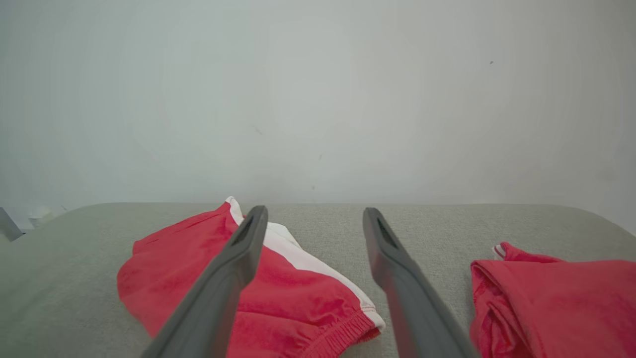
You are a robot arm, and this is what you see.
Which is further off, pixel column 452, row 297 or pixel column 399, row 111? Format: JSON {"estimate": "pixel column 399, row 111"}
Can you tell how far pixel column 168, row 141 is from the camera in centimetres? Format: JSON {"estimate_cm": 69.4}
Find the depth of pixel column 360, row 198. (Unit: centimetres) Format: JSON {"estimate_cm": 68.1}
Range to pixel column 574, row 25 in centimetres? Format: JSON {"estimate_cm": 43.4}
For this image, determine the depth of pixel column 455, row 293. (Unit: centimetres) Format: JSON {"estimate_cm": 23.3}
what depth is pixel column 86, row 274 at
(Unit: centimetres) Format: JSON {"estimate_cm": 30.3}
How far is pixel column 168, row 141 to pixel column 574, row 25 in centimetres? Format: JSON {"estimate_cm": 97.9}
